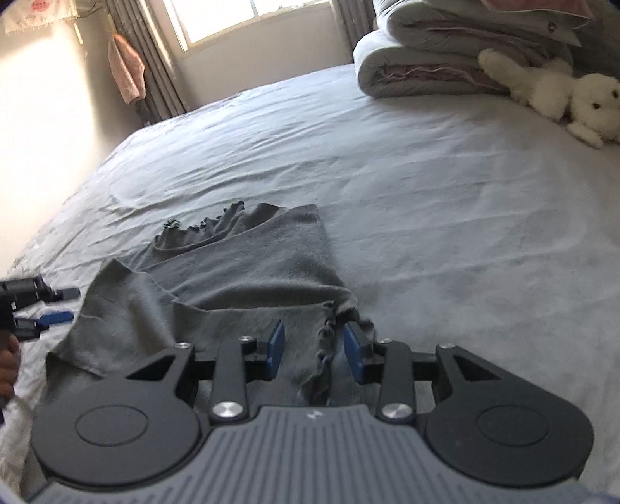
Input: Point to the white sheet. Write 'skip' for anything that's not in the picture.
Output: (400, 168)
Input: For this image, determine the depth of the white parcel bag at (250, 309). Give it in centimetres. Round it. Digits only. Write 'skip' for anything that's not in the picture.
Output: skip
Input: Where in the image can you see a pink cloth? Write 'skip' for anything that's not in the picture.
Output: (126, 69)
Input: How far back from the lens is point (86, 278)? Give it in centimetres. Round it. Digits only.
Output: 36
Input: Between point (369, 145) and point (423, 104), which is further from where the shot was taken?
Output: point (423, 104)
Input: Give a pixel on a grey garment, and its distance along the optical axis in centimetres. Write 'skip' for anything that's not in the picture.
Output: (232, 279), 25 cm
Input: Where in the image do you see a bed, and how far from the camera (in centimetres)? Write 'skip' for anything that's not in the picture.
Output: (445, 202), 26 cm
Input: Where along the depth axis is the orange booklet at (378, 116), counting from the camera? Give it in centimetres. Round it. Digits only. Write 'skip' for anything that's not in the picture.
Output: skip
